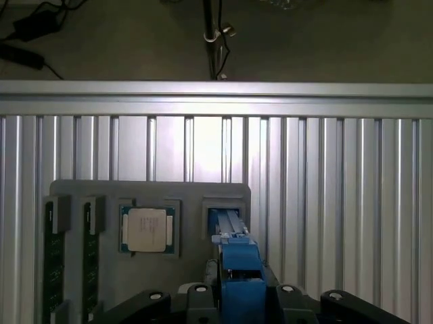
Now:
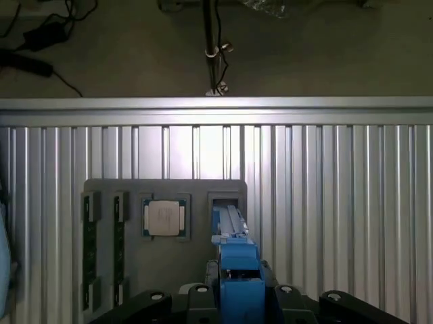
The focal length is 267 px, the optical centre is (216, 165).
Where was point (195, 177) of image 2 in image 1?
[188, 179]
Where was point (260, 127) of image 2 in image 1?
[267, 120]
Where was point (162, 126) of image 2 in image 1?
[148, 116]
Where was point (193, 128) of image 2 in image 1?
[186, 119]
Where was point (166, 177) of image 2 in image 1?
[151, 178]
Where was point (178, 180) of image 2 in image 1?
[167, 183]
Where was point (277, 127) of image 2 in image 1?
[288, 119]
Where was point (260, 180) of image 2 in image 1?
[267, 184]
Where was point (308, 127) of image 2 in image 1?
[326, 120]
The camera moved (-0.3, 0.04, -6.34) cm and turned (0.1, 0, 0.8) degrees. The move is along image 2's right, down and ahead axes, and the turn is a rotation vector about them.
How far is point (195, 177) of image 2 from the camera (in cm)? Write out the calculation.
Same point in image 1: (188, 179)
Lens distortion: small
With the camera's turn undone = (188, 179) rotated by (-0.1, 0, -0.8) degrees = (188, 180)
Disparity in x = 188 - 195 = -7 px, too small to triangulate
Depth by eye ≈ 34.1 cm
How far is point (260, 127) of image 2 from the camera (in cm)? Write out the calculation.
Same point in image 1: (267, 120)
Lens distortion: small
With the camera's turn undone = (267, 120) rotated by (-0.1, 0, -0.8) degrees = (266, 120)
Disparity in y = 120 - 127 = -7 px, too small to triangulate
Depth by eye ≈ 34.4 cm
